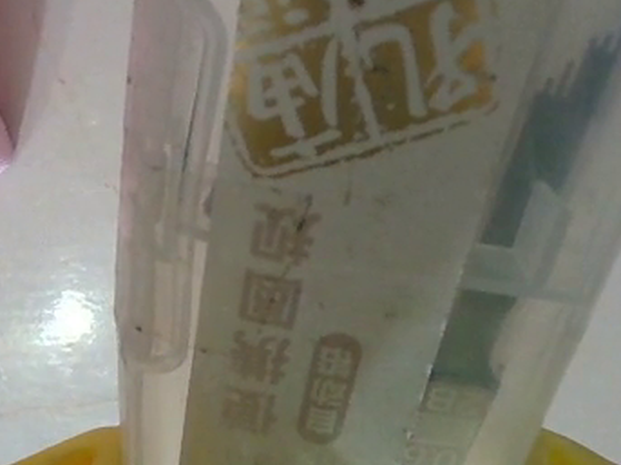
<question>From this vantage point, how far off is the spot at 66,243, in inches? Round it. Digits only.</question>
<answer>6</answer>
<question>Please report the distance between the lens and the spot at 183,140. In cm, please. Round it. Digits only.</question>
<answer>7</answer>
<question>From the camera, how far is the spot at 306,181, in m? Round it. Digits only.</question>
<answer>0.06</answer>
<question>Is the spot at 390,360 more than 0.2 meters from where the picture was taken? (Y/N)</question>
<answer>N.</answer>
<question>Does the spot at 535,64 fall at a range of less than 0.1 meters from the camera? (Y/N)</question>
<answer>Y.</answer>
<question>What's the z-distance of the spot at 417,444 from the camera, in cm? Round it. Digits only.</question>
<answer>8</answer>
